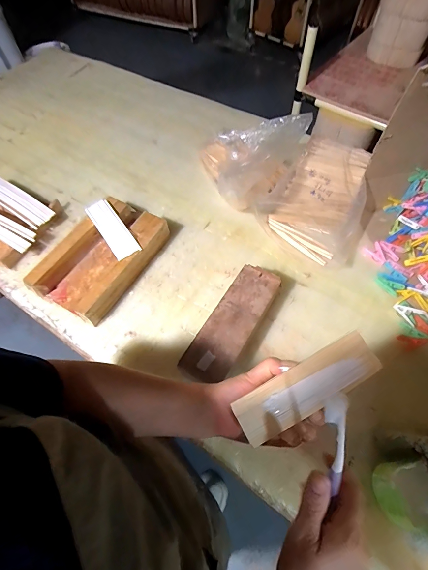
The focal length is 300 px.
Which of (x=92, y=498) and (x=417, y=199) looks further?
(x=417, y=199)

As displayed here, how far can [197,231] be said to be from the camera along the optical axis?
75.6 centimetres

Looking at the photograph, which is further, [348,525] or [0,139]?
[0,139]

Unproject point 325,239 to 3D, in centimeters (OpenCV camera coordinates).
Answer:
(26.3, -10.8, 71.6)

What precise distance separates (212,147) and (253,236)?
0.292 m

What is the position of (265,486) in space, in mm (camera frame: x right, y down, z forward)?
(83, 324, 490)

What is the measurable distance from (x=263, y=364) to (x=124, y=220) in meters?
0.528

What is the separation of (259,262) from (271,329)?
16.6 cm

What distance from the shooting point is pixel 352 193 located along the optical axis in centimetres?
71.0

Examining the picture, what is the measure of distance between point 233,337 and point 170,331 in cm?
14.1

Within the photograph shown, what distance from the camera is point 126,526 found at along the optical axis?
0.734 ft

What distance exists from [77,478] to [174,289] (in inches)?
18.23

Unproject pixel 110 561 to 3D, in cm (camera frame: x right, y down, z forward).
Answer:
(-6.8, 18.2, 20.0)

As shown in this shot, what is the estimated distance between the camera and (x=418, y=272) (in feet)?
2.164

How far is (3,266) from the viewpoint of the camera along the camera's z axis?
72.1 cm

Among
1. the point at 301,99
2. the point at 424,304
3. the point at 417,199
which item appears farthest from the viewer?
the point at 301,99

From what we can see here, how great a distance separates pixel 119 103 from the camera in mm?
1136

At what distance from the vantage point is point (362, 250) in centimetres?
69.4

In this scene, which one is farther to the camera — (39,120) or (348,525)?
(39,120)

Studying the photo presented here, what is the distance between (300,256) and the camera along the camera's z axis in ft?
2.321

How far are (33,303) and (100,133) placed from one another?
0.731 metres

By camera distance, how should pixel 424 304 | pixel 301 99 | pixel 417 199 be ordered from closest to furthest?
pixel 424 304 → pixel 417 199 → pixel 301 99

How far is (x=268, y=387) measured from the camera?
1.087 ft
